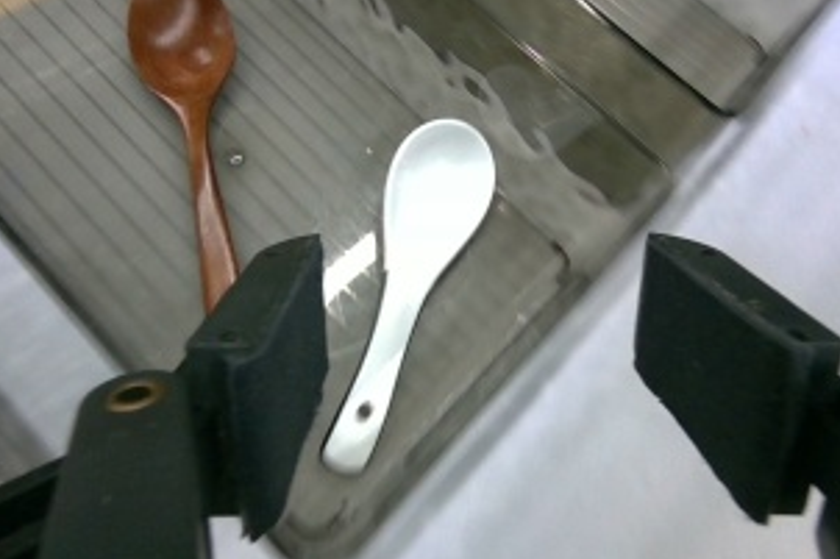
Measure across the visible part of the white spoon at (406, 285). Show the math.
Real span: about 13.6 cm
Edge pixels: (345, 470), (461, 122)
Apparent span = sqrt((461 - 345)^2 + (470 - 122)^2) = 367 px
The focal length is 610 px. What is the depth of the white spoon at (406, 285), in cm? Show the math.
Distance from the camera = focal length * real span / apparent span = 610 * 13.6 / 367 = 22.6 cm
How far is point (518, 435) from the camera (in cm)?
22.4
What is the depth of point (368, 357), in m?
0.207
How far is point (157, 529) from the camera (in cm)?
4.9
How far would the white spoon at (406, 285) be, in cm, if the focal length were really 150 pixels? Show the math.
Distance from the camera = focal length * real span / apparent span = 150 * 13.6 / 367 = 5.6 cm
